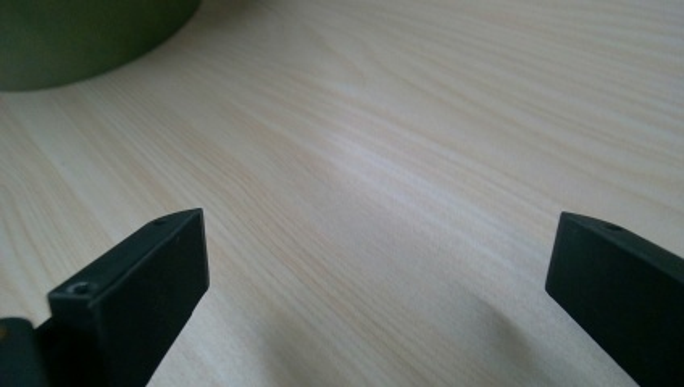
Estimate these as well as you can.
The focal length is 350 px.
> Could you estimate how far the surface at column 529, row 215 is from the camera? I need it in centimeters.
Approximately 13.9 cm.
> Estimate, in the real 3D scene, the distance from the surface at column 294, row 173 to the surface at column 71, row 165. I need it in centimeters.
Approximately 11.6 cm.
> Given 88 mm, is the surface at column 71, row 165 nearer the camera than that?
Nope.
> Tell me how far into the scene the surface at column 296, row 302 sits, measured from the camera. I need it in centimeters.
Approximately 12.9 cm.
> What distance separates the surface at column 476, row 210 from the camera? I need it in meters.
Approximately 0.142 m.
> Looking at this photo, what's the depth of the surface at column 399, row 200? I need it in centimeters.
Approximately 14.7 cm.
